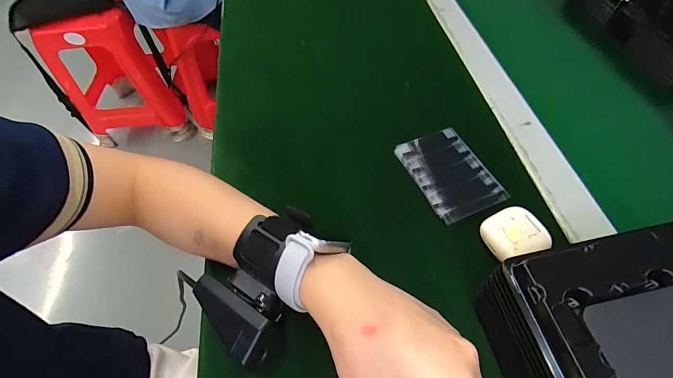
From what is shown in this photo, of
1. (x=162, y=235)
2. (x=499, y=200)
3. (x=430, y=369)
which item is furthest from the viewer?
(x=499, y=200)

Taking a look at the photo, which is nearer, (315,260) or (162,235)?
(315,260)

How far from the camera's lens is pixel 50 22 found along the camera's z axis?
3.357 ft

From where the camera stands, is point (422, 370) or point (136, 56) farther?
point (136, 56)

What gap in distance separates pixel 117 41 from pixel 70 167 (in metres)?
1.119

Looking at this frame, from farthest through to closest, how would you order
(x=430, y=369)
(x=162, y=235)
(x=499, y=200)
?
1. (x=499, y=200)
2. (x=162, y=235)
3. (x=430, y=369)

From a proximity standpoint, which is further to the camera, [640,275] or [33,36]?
[33,36]

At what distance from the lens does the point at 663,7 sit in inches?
17.26

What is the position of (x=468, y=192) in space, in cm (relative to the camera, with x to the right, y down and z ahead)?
(12.1, 0.3, 31.3)

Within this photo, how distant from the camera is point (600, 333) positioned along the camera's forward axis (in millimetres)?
183

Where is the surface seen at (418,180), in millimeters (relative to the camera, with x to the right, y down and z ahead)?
(79, -8, 327)

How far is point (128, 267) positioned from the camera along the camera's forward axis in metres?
0.708

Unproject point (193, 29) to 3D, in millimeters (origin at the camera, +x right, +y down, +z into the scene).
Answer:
(-417, -466, 1006)

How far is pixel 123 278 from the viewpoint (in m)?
0.702

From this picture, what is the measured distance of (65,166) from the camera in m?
0.239

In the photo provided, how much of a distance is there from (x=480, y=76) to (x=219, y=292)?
374mm

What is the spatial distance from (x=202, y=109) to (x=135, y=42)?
0.303 meters

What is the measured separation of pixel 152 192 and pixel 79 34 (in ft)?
3.592

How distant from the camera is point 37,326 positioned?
10.06 inches

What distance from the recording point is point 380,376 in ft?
0.616

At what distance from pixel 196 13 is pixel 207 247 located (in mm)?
897

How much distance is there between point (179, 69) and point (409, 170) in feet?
3.760

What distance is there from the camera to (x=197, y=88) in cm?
126.5
